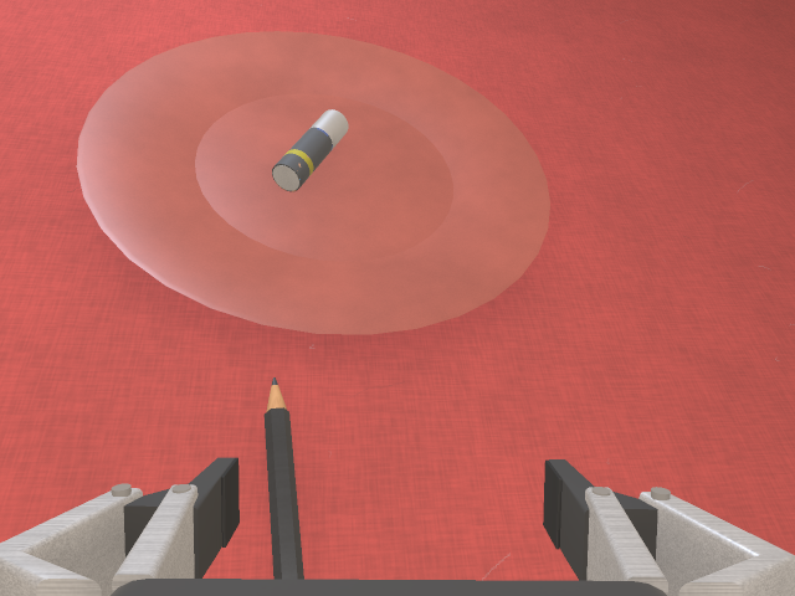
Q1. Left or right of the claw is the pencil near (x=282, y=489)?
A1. Left

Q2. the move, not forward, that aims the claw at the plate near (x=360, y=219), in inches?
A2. Left 0.7 inches; up 3.6 inches

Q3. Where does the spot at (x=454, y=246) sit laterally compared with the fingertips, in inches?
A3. Right 1.3 inches

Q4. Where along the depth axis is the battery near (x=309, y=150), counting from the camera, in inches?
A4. Around 12.8 inches

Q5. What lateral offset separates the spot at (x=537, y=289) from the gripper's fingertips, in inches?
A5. Right 3.2 inches

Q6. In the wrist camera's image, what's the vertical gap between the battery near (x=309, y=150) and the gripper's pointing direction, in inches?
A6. Up 5.1 inches

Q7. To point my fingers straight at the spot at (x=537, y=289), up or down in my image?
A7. Up

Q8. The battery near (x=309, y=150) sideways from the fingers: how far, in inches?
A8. Left 1.9 inches

